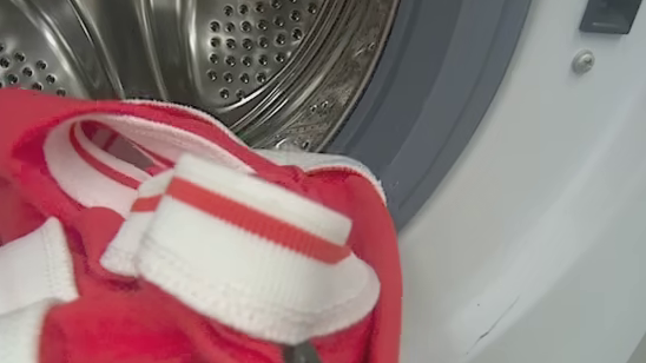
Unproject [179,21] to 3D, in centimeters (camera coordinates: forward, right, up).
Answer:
(50.1, -12.1, 13.4)

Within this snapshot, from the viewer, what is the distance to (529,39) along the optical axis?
22.1 cm

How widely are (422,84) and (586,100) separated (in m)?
0.071

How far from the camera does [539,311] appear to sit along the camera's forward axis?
0.913ft

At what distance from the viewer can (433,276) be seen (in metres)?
0.271

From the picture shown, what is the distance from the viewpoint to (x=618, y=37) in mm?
230

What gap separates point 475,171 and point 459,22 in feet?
0.211

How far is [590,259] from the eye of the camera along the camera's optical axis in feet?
0.880

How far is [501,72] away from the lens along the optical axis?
0.731ft

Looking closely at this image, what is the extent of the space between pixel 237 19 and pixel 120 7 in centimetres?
10.3

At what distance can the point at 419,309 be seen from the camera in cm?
28.1

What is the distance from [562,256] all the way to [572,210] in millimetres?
22

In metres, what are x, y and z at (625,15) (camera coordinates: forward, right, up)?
(0.226, 0.111, 0.060)

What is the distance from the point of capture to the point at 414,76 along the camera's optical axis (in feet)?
0.741

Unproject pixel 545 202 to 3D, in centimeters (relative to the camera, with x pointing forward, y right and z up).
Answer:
(26.3, 9.9, -1.0)

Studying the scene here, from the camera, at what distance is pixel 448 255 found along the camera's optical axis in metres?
0.266
